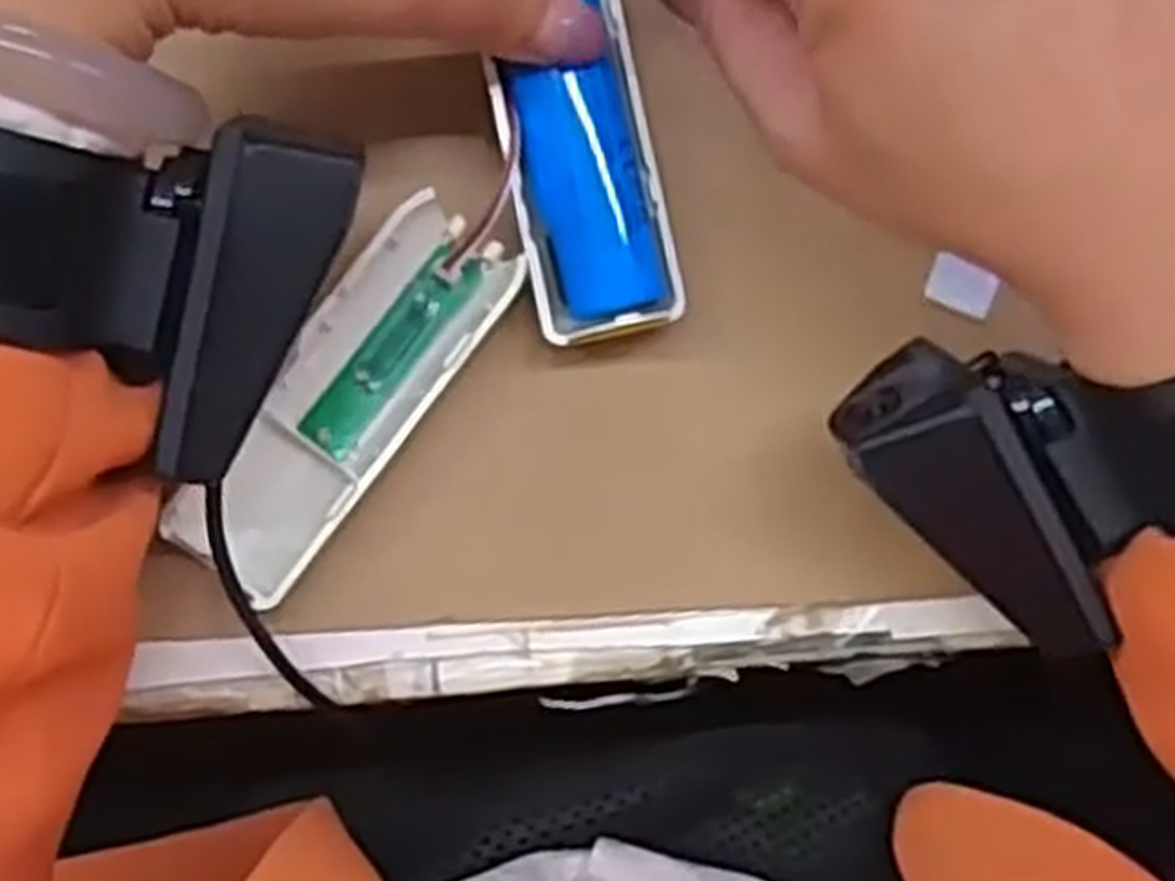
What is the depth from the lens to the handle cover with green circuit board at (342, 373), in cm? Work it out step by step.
Opposite edges: (461, 222), (201, 562)
Actual size across the view ~ 9.6 cm
Size in the image = sqrt((461 - 201)**2 + (562 - 222)**2) = 428 px
Focal length ~ 1420 px
Distance from the camera = focal length * actual size / size in the image = 1420 * 9.6 / 428 = 31.9 cm
